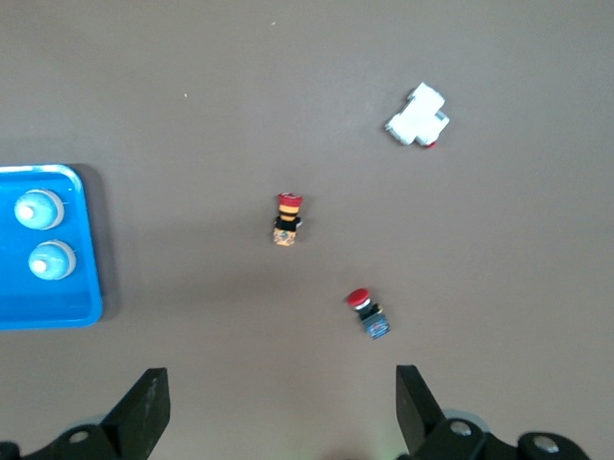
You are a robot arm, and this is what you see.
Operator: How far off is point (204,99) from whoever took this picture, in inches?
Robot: about 23.0 inches
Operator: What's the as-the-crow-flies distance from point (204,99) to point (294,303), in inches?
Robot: about 13.9 inches
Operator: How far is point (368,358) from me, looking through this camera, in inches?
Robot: about 25.9 inches
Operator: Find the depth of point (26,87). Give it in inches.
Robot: about 23.1 inches
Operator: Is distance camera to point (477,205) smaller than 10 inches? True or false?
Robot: false
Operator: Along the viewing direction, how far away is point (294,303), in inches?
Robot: about 25.3 inches
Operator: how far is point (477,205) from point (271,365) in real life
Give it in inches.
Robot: about 17.1 inches
